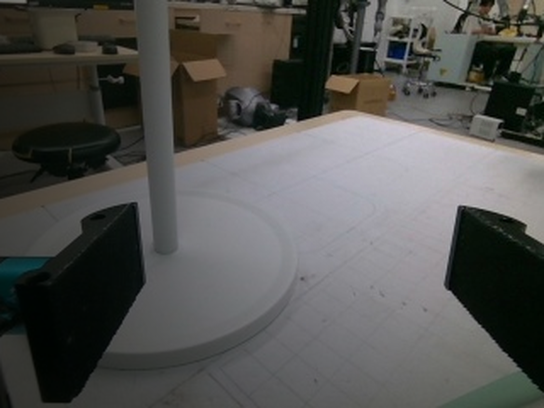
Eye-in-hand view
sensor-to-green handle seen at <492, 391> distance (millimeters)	207
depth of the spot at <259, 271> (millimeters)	274
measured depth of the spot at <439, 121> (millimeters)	3364
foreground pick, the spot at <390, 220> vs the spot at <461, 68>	spot at <390, 220>
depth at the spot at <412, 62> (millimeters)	4987
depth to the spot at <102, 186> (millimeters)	402
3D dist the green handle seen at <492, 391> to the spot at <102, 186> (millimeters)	386
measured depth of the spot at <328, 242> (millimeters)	332
